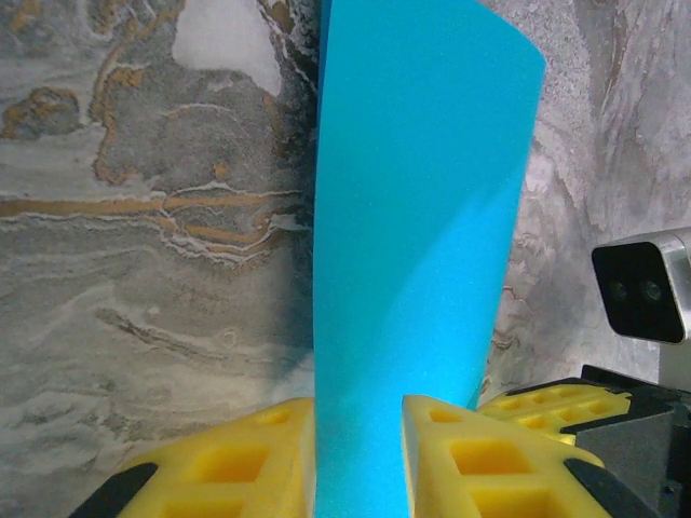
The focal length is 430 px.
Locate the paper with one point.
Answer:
[421, 216]

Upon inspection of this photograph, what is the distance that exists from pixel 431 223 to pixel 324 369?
0.160 ft

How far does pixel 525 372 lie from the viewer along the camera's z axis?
0.649 feet

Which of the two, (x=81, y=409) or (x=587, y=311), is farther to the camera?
(x=587, y=311)

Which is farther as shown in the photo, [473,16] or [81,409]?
[473,16]

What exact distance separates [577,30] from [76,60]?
0.18 metres

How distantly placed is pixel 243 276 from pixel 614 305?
0.17 meters

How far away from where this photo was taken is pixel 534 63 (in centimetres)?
14.2

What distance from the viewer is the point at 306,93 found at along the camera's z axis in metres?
0.09

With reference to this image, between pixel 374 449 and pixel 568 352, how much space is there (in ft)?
0.53

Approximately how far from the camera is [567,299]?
8.53 inches

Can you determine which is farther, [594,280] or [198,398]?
[594,280]

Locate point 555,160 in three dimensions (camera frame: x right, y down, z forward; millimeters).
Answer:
(85, -41, 176)

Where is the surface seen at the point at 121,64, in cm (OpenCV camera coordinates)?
(-3.6, -3.1, 6.6)

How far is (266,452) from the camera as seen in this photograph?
7.0 cm

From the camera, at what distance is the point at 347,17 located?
3.57 inches

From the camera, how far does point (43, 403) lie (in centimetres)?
6.8

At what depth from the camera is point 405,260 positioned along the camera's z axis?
0.11 metres
